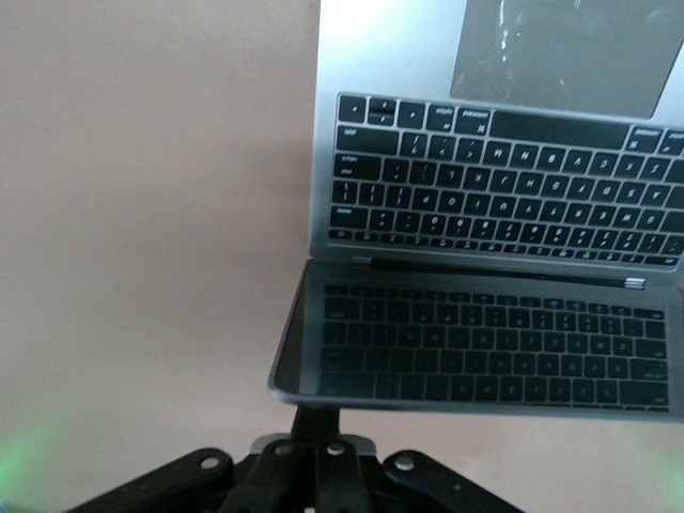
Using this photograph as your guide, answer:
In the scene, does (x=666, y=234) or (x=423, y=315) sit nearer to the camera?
(x=423, y=315)

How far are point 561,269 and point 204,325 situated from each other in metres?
0.290

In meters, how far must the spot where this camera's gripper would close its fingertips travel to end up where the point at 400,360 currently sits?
0.055

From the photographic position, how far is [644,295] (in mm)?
305

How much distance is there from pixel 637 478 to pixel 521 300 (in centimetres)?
33.6

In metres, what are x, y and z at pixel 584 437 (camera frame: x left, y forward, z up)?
(-0.239, 0.411, -0.177)

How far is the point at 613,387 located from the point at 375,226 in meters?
0.172

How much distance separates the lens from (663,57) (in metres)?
0.252

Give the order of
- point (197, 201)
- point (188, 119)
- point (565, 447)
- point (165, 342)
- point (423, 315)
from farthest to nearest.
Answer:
1. point (565, 447)
2. point (165, 342)
3. point (197, 201)
4. point (188, 119)
5. point (423, 315)

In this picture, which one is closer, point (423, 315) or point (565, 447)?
point (423, 315)

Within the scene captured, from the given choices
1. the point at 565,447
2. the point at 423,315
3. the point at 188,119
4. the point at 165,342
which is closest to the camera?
the point at 423,315

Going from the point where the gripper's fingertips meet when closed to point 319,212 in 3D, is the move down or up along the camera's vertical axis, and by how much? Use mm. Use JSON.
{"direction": "up", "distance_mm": 97}

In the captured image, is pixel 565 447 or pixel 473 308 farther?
pixel 565 447

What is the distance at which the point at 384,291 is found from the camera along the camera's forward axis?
269 millimetres

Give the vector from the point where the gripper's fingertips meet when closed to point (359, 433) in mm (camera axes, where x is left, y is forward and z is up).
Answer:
(-24, 240, -106)

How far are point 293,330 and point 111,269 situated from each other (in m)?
0.188

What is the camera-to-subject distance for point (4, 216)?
29.8cm

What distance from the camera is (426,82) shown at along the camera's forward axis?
0.840 ft

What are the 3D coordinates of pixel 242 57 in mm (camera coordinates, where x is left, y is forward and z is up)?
(63, 253, 126)

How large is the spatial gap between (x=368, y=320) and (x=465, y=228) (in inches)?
4.61

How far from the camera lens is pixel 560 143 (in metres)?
0.274

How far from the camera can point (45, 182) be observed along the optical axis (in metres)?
0.287

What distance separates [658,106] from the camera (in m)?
0.265

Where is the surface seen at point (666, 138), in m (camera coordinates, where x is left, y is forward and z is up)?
(-0.214, 0.274, 0.082)

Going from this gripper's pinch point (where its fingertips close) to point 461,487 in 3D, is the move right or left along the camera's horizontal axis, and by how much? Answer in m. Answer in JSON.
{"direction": "right", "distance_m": 0.038}

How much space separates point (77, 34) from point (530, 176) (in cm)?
30.1

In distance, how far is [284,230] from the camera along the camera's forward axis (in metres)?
0.306
